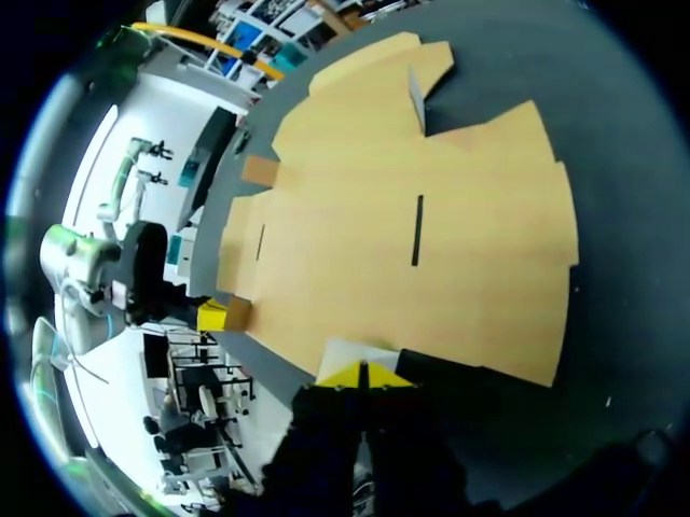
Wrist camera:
Please tell me the depth of the spot at x=399, y=348 as seen from the camera. (in cm) 12.2
Please tell me the depth of the spot at x=216, y=166 as seen from the camera. (in cm) 101.8
Please tell me the depth of the spot at x=223, y=246 as seen from the camera. (in cm) 27.3
Please tell me the depth of the spot at x=196, y=152 as seen from the camera. (in cm) 93.2
Please tell me the depth of the spot at x=190, y=257 as seen from the camera. (in cm) 211.7
Please tell me the depth of the spot at x=211, y=366 as seen from the camera. (in cm) 141.7
How far does the spot at x=190, y=257 sit from the spot at x=196, y=152, in cm? 166.1
